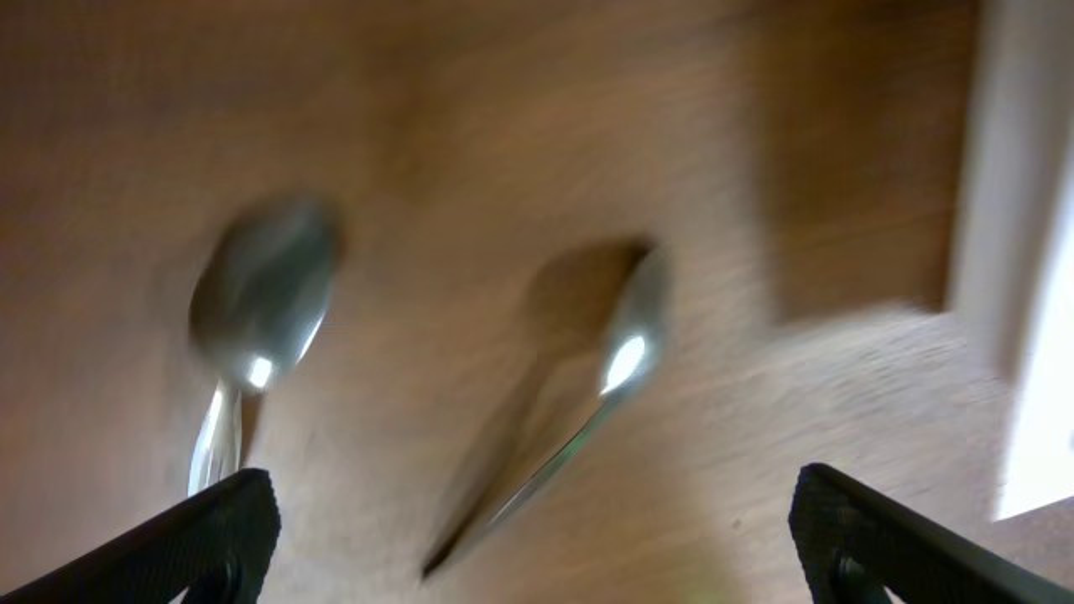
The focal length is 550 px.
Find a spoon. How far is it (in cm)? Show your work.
Location: (259, 302)
Endpoints: (190, 314), (291, 368)
Size in the image = √((291 − 190)² + (368 − 314)²) = 115 px
Physical size ≈ 2.8 cm
Distance = focal length × physical size / size in the image = 550 × 2.8 / 115 = 13.4 cm
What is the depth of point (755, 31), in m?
0.126
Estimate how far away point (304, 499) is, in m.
0.165
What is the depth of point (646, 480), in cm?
18.5
